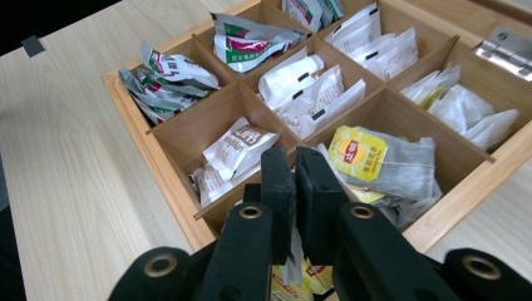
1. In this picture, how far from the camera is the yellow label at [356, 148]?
0.165m.
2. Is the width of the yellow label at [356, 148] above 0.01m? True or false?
True.
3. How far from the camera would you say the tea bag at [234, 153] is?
0.183m.
